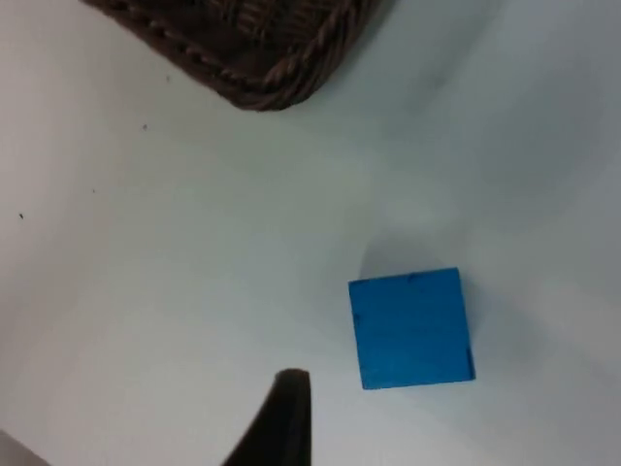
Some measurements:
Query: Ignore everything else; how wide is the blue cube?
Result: 4.9 centimetres
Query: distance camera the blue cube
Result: 26.1 centimetres
